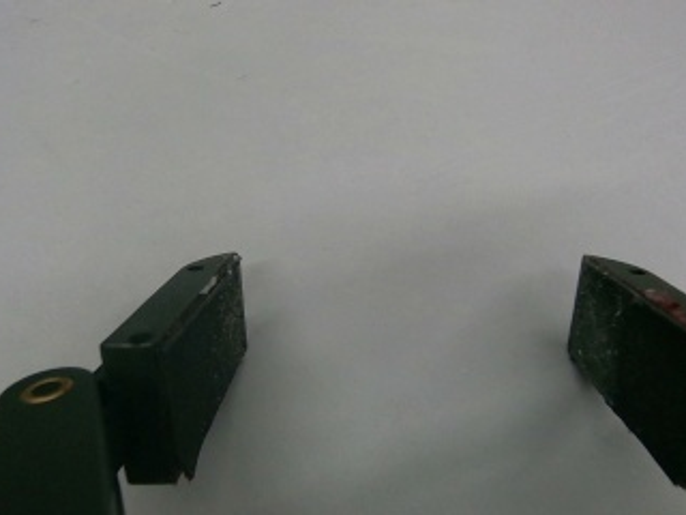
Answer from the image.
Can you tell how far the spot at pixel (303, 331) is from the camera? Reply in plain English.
The spot at pixel (303, 331) is at a depth of 11.2 cm.
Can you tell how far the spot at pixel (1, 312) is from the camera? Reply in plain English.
The spot at pixel (1, 312) is at a depth of 12.0 cm.
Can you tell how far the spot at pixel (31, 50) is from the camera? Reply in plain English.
The spot at pixel (31, 50) is at a depth of 16.6 cm.
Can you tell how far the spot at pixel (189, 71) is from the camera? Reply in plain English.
The spot at pixel (189, 71) is at a depth of 15.7 cm.
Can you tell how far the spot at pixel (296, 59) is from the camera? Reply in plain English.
The spot at pixel (296, 59) is at a depth of 15.8 cm.
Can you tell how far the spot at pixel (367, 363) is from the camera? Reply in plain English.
The spot at pixel (367, 363) is at a depth of 10.8 cm.
